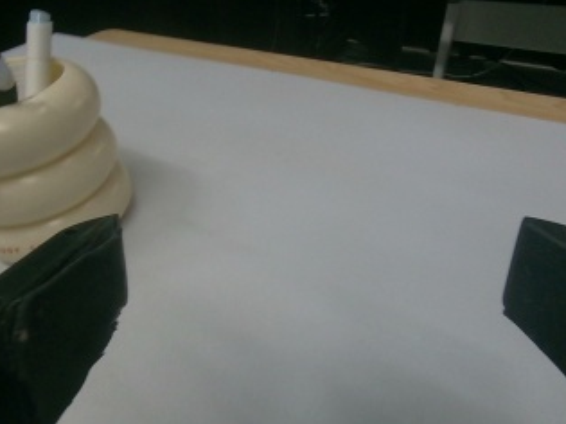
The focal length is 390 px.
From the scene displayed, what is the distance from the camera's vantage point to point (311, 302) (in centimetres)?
21.2

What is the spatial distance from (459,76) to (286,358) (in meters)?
1.81

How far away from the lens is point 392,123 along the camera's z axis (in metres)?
0.35

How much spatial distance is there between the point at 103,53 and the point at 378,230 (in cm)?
46.8

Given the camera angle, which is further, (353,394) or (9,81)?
(9,81)

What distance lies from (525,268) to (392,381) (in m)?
0.12

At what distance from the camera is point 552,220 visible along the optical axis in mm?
249

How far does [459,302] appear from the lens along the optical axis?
20.7 centimetres

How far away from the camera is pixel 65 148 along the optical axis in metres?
0.20

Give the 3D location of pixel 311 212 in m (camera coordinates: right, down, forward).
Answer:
(0.019, 0.001, 0.264)

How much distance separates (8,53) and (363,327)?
0.62 metres

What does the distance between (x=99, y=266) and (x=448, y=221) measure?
0.23 m

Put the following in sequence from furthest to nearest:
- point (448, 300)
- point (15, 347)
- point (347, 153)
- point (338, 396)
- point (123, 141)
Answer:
point (123, 141) → point (347, 153) → point (448, 300) → point (338, 396) → point (15, 347)

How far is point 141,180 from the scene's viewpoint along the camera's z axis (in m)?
0.30

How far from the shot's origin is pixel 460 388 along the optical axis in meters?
0.17

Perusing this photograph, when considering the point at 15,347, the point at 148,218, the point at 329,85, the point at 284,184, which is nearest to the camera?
the point at 15,347

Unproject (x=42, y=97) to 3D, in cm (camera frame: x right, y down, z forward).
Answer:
(-12.2, -5.8, 19.3)

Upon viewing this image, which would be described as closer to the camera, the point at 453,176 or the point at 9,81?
the point at 9,81

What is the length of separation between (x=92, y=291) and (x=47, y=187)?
6.41 inches

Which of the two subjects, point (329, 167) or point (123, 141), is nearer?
point (329, 167)

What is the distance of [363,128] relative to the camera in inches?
13.48

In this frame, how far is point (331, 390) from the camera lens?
0.18m

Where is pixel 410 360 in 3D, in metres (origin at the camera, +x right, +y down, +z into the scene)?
(0.060, 0.070, 0.185)
